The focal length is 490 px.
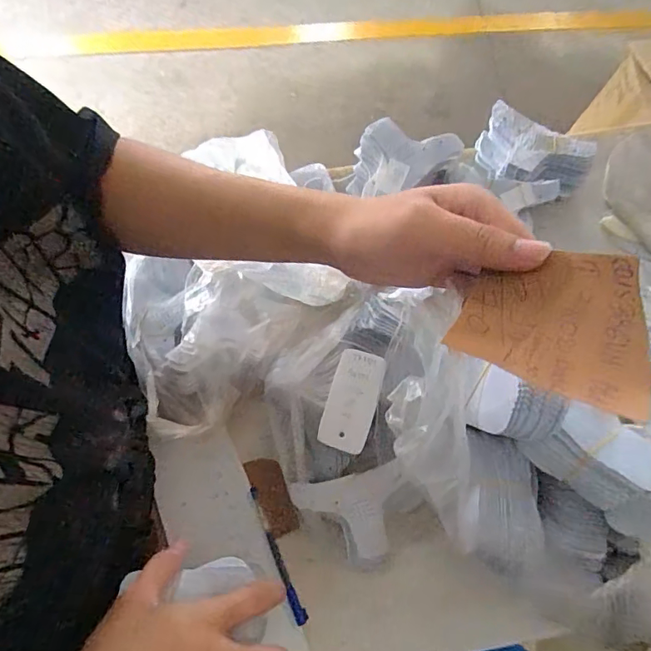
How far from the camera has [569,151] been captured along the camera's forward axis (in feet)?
1.989

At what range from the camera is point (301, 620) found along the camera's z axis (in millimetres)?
496

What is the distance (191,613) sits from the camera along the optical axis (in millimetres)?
338

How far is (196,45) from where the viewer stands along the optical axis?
2.106 meters

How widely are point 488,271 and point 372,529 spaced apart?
333mm

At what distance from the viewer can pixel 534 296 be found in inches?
9.36

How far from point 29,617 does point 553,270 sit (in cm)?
36.9

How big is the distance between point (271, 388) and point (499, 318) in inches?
13.35

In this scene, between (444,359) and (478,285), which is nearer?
(478,285)

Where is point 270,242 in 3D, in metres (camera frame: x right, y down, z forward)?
(-0.037, -0.055, 0.325)

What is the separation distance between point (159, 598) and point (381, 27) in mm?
2201

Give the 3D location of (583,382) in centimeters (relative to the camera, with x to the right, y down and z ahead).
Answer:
(10.9, 2.4, 20.7)

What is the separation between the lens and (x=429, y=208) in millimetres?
249

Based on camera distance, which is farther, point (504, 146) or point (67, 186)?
point (504, 146)

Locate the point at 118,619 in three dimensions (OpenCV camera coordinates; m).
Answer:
(-0.134, 0.191, 0.318)

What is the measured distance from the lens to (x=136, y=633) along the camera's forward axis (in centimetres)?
31.2

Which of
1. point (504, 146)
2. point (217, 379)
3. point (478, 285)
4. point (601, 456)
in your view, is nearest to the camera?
point (478, 285)

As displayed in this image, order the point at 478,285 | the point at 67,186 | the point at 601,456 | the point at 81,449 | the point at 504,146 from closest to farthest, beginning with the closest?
the point at 478,285 < the point at 67,186 < the point at 81,449 < the point at 601,456 < the point at 504,146

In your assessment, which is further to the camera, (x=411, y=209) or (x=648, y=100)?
(x=648, y=100)

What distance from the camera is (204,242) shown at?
0.349m

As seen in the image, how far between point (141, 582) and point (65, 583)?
0.050 m

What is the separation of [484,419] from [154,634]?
288mm

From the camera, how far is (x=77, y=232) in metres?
0.325
